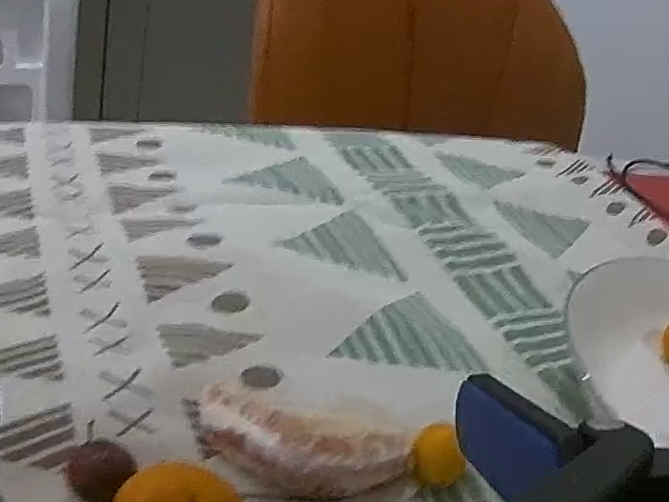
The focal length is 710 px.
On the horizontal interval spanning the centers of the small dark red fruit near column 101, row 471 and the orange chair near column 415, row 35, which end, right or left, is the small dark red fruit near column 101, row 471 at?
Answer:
left
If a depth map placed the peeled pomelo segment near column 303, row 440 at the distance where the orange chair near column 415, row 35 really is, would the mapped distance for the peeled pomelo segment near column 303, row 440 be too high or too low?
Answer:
too high
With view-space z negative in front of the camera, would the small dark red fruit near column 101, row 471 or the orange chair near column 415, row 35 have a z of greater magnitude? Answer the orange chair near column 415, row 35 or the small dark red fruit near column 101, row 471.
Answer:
the orange chair
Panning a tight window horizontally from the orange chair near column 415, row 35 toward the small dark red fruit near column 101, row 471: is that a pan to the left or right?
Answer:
left
